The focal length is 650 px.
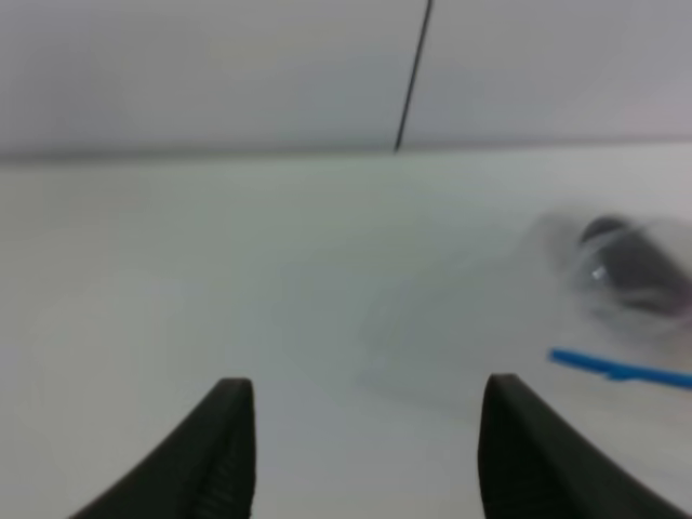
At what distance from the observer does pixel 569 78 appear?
529mm

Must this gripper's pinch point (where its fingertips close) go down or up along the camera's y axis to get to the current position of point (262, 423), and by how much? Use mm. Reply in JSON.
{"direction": "down", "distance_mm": 61}

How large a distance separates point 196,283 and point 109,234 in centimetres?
7.3

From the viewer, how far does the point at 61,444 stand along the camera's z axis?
0.36 meters

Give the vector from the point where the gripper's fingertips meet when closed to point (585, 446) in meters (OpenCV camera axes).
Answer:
(0.030, -0.004, -0.029)

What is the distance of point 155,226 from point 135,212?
1.9 cm

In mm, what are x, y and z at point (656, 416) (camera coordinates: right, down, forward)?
(181, 91, 393)

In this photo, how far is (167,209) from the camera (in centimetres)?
45.9

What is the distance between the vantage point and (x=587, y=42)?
50.1 centimetres

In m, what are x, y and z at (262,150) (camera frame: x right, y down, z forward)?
(-0.075, -0.094, 0.546)

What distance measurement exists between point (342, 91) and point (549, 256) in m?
0.20

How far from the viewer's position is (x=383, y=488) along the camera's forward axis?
0.36 m

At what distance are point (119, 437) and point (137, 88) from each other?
25.6cm

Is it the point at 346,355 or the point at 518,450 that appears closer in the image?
the point at 518,450

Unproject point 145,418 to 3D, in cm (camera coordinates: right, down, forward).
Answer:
(-11.6, 8.8, 37.2)

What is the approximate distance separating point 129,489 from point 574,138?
0.56m

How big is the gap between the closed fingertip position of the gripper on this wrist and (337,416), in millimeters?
262

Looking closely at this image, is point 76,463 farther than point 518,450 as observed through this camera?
Yes

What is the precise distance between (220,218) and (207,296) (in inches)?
2.56

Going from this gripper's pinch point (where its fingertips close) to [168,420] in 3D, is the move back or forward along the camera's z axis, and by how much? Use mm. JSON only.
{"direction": "forward", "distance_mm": 248}

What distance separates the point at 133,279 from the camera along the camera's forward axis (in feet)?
1.39

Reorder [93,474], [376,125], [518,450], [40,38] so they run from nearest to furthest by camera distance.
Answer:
[518,450]
[93,474]
[40,38]
[376,125]

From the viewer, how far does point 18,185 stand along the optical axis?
1.518ft

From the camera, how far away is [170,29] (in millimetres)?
446

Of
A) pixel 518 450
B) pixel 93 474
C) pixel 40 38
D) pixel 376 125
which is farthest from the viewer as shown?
pixel 376 125

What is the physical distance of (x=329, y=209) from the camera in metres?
0.47

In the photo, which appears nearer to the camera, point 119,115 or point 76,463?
point 76,463
